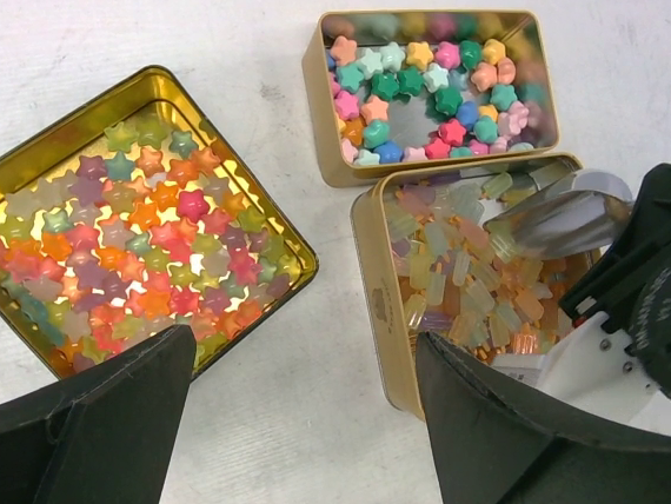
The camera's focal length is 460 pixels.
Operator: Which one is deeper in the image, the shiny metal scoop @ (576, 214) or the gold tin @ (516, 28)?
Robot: The gold tin
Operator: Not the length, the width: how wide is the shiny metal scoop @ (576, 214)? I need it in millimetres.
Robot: About 54 millimetres
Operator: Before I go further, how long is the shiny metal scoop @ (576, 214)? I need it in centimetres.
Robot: About 8.8 centimetres
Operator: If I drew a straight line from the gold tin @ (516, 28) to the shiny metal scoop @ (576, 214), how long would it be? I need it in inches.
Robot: About 7.4 inches
